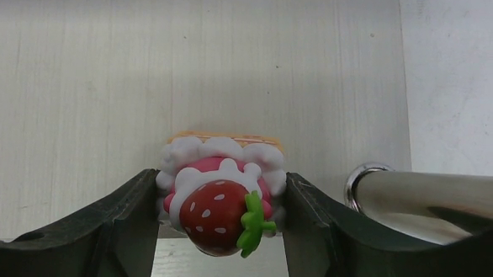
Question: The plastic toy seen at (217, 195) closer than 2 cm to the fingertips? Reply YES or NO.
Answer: NO.

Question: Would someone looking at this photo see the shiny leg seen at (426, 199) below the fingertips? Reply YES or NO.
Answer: YES.

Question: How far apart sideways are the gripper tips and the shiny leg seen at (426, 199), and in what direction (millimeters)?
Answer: Right 72 mm.

